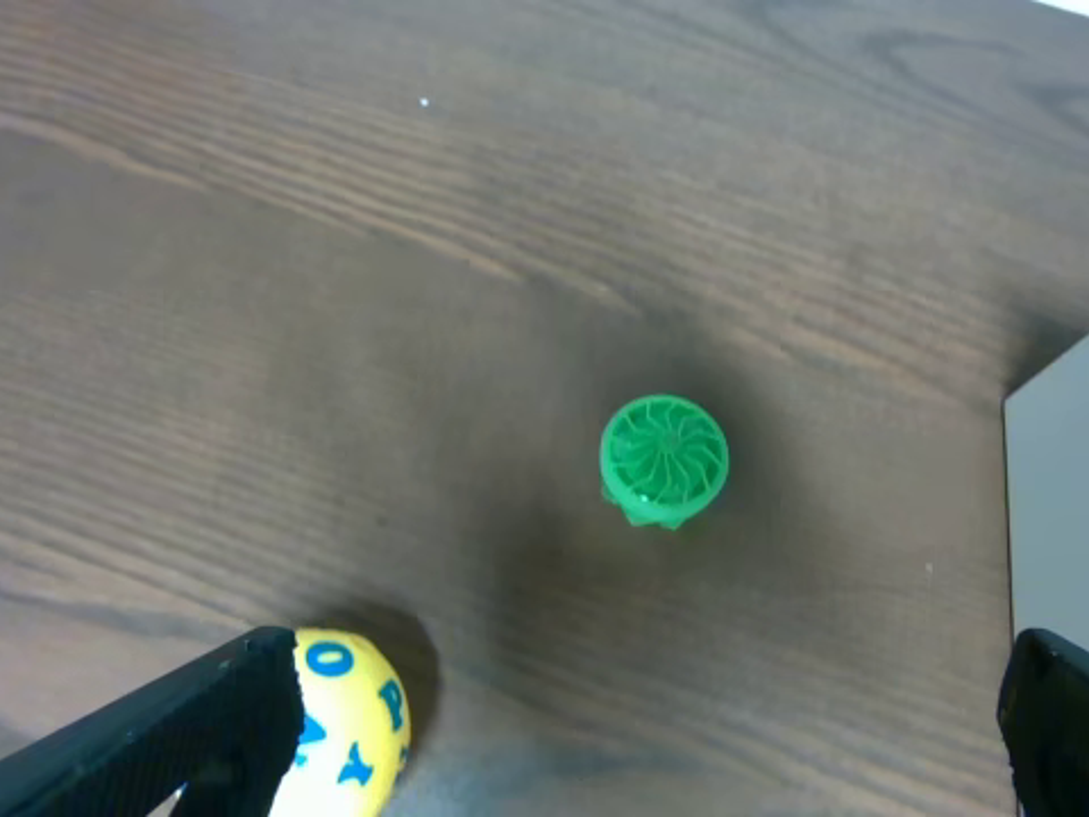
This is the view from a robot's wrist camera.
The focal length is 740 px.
Question: the green round toy how wide
Reply in plain English.
Answer: Around 2.0 inches, I'd say.

Question: In this picture, how far from the camera is the green round toy? Reply in plain English.
Answer: 11.6 inches from the camera.

Question: I want to know how far the yellow ball is from the camera. Reply in plain English.
Answer: Estimated at 8.0 inches.

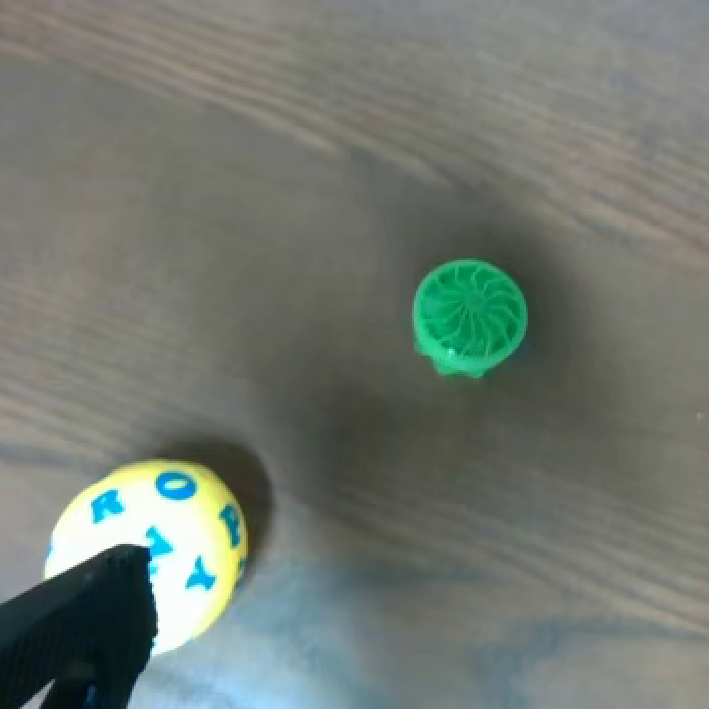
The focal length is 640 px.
Question: In this picture, how far from the camera is the yellow ball? Reply in plain English.
Answer: 8.3 inches from the camera.

Question: I want to know how far the green round toy is from the camera. Reply in plain English.
Answer: Estimated at 11.3 inches.

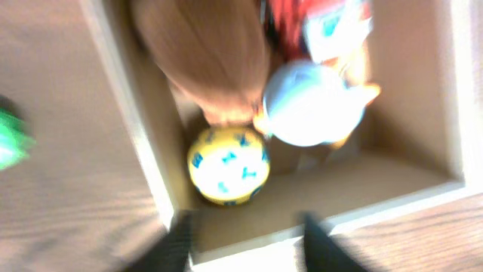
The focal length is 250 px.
Question: In this picture, how far from the camera is the yellow ball? Reply in plain English.
Answer: 7.0 inches from the camera.

